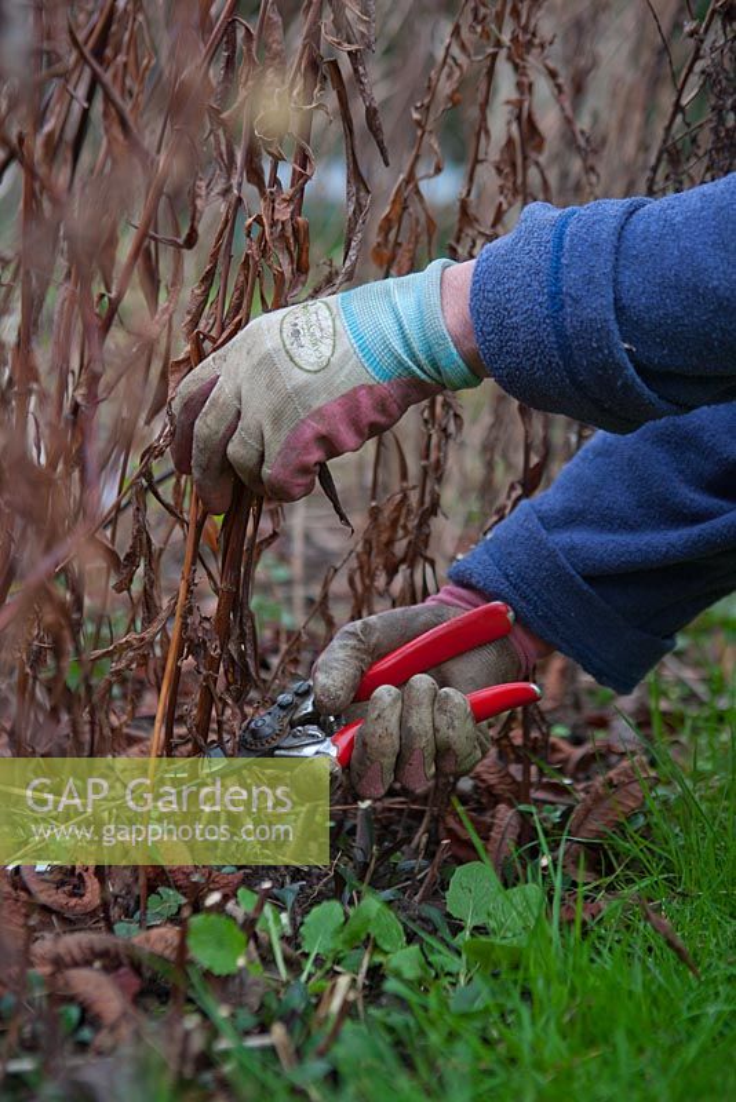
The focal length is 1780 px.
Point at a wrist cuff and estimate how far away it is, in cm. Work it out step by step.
Location: (405, 331)
Opposite edges: (359, 287), (467, 387)
Span in pixels = sqrt((467 - 359)^2 + (387 - 287)^2) = 147 px
True span ≈ 8.1 cm
Depth = focal length * true span / span in pixels = 1780 * 8.1 / 147 = 98.1 cm
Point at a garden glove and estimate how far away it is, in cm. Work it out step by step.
Location: (313, 387)
Opposite edges: (178, 464), (440, 313)
Span in pixels = sqrt((440 - 178)^2 + (464 - 313)^2) = 302 px
True span ≈ 16.4 cm
Depth = focal length * true span / span in pixels = 1780 * 16.4 / 302 = 96.7 cm
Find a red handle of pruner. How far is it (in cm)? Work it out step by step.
Location: (476, 700)
Opposite edges: (335, 744), (539, 689)
Span in pixels = sqrt((539 - 335)^2 + (744 - 689)^2) = 211 px
True span ≈ 12.7 cm
Depth = focal length * true span / span in pixels = 1780 * 12.7 / 211 = 107.1 cm
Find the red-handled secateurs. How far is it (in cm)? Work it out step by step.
Location: (390, 670)
Opposite edges: (239, 750), (509, 631)
Span in pixels = sqrt((509 - 239)^2 + (750 - 631)^2) = 295 px
True span ≈ 17.8 cm
Depth = focal length * true span / span in pixels = 1780 * 17.8 / 295 = 107.4 cm
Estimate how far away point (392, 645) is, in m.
1.131
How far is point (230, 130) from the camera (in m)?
1.008
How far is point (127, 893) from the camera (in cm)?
102.7
